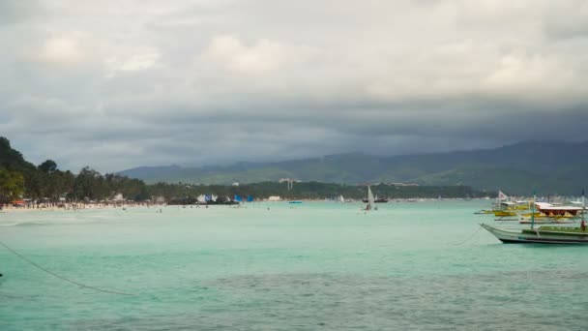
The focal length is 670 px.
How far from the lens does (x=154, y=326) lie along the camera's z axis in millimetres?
35344

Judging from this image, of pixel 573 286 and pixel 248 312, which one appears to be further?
pixel 573 286

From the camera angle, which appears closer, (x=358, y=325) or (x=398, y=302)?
(x=358, y=325)

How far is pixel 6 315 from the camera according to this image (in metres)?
39.7

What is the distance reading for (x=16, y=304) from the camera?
4350cm

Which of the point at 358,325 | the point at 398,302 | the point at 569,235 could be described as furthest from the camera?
the point at 569,235

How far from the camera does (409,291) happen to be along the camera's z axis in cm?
4650

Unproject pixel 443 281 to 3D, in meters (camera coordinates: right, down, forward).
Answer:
(11.59, 8.96, 52.06)

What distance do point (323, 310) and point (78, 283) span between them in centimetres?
2339

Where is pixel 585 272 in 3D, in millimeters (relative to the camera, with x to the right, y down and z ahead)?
(24515, 8985, 56438)

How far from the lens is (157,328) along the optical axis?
34.8m

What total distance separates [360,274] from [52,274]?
90.0 ft

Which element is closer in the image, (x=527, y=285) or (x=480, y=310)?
(x=480, y=310)

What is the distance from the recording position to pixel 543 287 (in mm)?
47750

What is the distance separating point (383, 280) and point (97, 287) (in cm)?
2197

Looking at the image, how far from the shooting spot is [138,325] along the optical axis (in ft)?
117

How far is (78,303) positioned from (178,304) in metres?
6.69

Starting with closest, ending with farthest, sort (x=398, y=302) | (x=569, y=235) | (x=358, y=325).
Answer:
(x=358, y=325) → (x=398, y=302) → (x=569, y=235)

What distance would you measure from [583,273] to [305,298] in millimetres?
26302

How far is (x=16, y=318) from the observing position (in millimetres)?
38594

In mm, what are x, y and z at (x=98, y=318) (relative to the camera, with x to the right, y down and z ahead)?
(-11013, 8620, 37750)

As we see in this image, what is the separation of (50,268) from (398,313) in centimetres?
3991

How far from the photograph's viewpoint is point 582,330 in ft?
111
